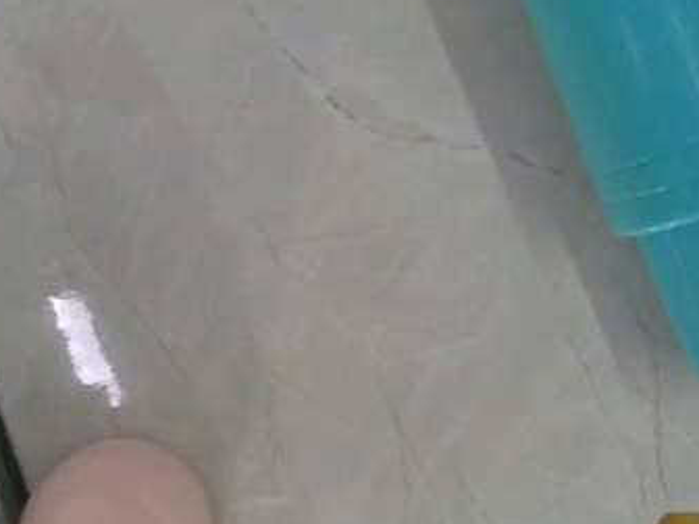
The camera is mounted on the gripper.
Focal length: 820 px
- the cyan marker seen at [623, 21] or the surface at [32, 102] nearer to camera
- the cyan marker seen at [623, 21]
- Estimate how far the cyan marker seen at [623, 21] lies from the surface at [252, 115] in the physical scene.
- 7.8 cm
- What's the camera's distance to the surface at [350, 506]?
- 18.4 cm
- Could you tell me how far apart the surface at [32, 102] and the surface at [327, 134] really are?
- 7.1 cm
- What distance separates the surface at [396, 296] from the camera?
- 18.5 cm
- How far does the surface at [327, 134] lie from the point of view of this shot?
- 18.6 cm
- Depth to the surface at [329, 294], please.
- 18.5 cm
